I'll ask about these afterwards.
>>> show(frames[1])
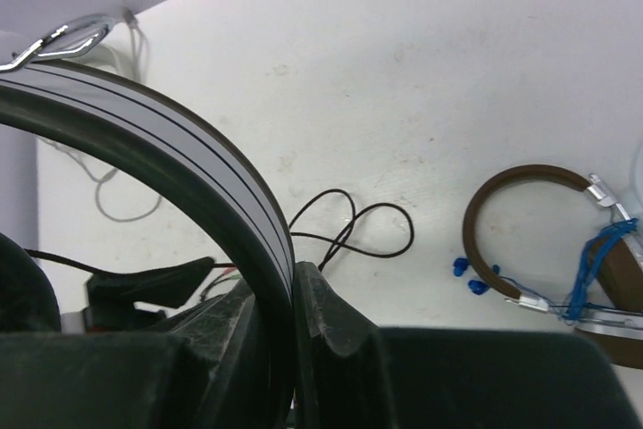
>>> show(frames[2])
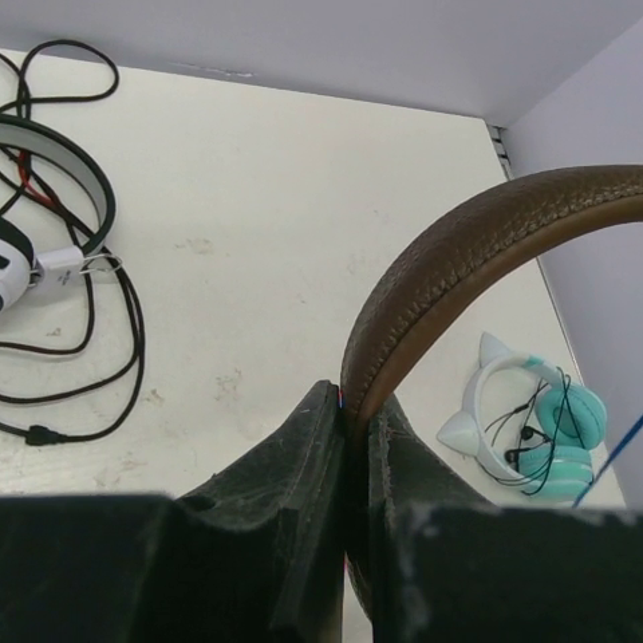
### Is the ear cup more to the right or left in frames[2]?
right

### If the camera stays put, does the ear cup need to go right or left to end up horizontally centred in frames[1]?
left

